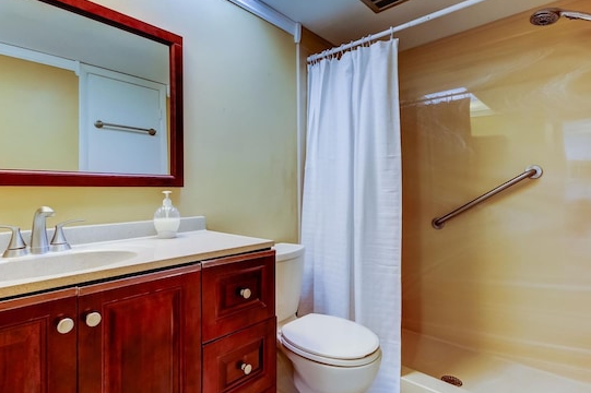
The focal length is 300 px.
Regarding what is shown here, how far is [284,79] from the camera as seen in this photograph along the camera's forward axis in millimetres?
1849

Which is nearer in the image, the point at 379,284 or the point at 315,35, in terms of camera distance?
the point at 379,284

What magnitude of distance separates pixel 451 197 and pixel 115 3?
2.19m

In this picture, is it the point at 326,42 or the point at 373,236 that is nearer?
the point at 373,236

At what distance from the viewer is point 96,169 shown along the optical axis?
108 cm

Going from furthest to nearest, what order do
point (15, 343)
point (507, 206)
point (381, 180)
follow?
point (507, 206)
point (381, 180)
point (15, 343)

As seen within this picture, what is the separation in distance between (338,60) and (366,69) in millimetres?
222

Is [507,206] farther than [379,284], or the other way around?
[507,206]

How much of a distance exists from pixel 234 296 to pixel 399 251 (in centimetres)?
94

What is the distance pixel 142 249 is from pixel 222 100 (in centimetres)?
84

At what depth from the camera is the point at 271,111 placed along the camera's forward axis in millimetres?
1763

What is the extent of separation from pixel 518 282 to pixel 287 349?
152 centimetres

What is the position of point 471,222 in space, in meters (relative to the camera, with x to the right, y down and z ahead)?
(1.17, 0.17, 2.09)

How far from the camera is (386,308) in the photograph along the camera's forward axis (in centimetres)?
160

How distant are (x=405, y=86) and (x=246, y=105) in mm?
1349

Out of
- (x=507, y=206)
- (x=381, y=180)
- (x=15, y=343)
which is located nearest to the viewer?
(x=15, y=343)

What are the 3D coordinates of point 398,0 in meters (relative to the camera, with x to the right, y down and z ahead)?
(0.57, -1.09, 1.67)

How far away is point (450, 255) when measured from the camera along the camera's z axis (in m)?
2.17

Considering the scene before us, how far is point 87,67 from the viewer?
1070mm

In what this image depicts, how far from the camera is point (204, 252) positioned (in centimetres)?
88

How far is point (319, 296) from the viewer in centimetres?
184

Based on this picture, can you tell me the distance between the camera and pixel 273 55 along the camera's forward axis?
178 cm

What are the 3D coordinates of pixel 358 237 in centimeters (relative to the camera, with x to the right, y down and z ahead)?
(34, 21, 164)
